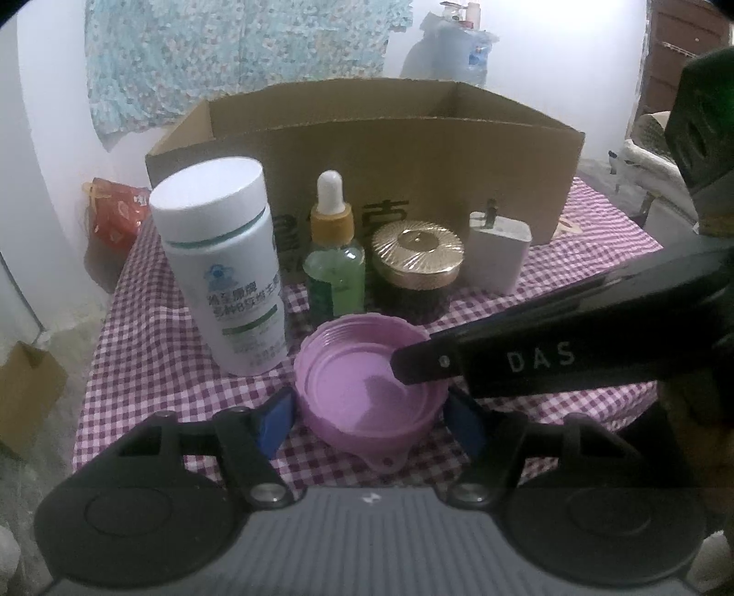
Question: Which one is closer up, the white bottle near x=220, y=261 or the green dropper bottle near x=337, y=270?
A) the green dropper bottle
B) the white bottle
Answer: B

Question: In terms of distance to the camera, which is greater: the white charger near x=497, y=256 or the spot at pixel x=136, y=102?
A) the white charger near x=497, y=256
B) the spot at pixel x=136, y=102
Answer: B

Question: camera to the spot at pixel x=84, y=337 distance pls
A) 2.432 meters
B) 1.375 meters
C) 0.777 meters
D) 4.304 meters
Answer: C

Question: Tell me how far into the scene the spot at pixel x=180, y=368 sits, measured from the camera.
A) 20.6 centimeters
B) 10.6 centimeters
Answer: A

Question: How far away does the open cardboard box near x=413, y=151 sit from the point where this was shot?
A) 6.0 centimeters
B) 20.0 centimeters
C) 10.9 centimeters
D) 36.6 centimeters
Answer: B

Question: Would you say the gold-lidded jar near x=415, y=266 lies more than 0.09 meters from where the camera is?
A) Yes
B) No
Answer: A

